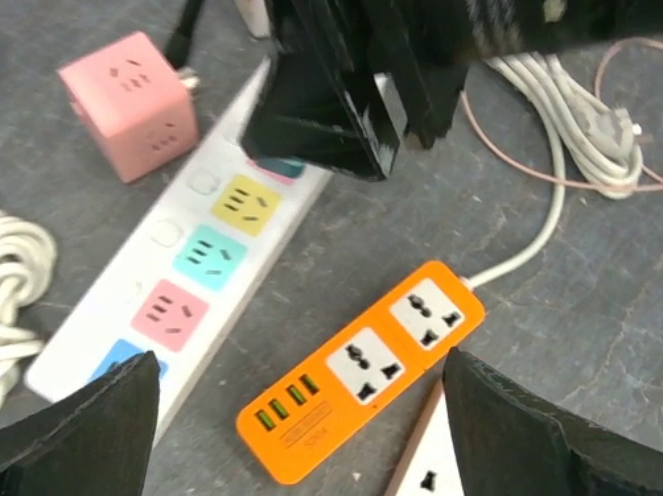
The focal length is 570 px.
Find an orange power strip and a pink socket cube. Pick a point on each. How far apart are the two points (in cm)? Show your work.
Orange power strip: at (311, 412), depth ≈ 31.3 cm
Pink socket cube: at (127, 95), depth ≈ 34.2 cm
Difference across the image ≈ 21.4 cm
Depth difference = 34.2 - 31.3 = 2.9 cm
Straight-line distance = √(difference across the image² + depth difference²) = √(21.4² + 2.9²) = 21.6 cm
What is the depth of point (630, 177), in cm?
39.7
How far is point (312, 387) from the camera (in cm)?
31.8
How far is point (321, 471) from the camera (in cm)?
33.3
